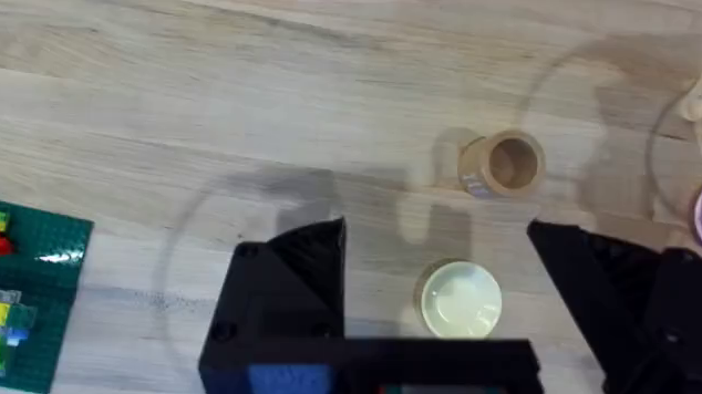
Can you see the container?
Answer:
Yes.
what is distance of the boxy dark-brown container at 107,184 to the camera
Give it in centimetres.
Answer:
Can't see any boxy dark-brown container.
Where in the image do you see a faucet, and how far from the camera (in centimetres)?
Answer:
Faucet not found.
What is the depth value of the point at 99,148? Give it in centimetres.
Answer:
About 37.2 centimeters.
